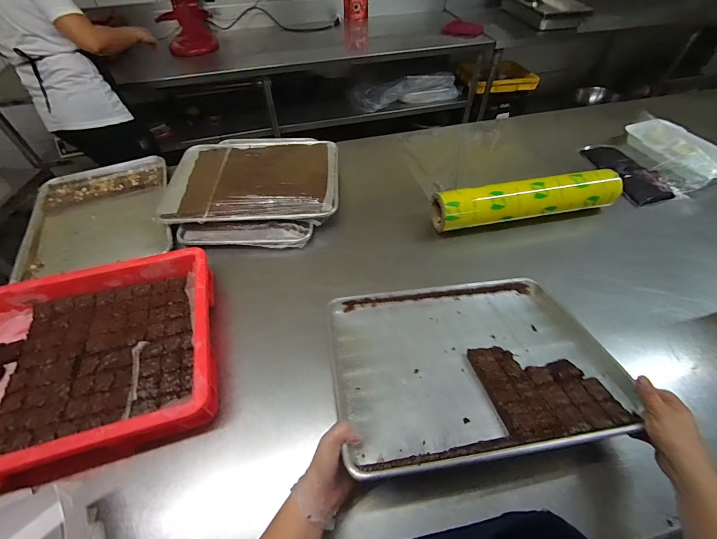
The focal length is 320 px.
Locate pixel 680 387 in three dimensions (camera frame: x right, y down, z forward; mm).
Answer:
(555, 203, 560)

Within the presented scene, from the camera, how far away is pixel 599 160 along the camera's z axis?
3.168 feet

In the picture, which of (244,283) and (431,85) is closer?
(244,283)

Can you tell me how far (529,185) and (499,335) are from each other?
0.393m

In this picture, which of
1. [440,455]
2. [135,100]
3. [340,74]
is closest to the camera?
[440,455]

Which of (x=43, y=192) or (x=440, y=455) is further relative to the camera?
(x=43, y=192)

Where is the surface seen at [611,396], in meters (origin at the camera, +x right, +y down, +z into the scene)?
(0.365, 0.183, 0.468)

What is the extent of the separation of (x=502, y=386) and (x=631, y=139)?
3.303 feet

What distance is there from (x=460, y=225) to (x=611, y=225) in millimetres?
384

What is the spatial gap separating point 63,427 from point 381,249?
2.158 feet

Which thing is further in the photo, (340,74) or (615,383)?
(340,74)

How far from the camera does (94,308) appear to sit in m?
0.646

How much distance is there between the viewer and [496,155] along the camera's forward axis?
1001 millimetres

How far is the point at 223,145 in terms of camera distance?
0.964 m

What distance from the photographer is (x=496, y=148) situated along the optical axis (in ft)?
3.293

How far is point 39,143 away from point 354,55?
178.9cm

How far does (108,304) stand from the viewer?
0.652m

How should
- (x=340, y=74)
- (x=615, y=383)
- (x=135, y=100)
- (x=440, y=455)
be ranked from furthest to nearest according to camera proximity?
(x=340, y=74) > (x=135, y=100) > (x=615, y=383) > (x=440, y=455)

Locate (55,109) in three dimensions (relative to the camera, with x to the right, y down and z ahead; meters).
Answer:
(-1.114, -0.588, 1.195)

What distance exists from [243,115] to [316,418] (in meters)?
1.848

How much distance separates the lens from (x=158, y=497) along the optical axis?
1.550 ft

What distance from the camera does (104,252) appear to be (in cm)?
77.6

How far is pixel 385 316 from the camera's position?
61.5 centimetres
